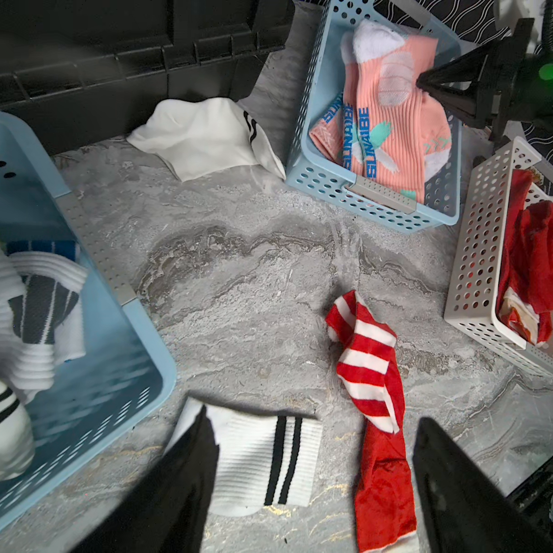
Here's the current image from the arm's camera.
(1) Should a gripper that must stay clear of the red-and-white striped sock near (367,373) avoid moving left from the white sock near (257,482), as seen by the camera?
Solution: no
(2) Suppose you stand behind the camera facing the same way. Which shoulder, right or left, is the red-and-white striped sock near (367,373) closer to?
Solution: right
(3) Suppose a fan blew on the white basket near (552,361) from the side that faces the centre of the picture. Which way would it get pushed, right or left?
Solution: right
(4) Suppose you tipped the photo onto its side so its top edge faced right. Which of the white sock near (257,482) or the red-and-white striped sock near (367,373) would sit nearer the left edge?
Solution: the white sock
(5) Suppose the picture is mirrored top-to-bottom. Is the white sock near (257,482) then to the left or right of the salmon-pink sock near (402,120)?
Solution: left
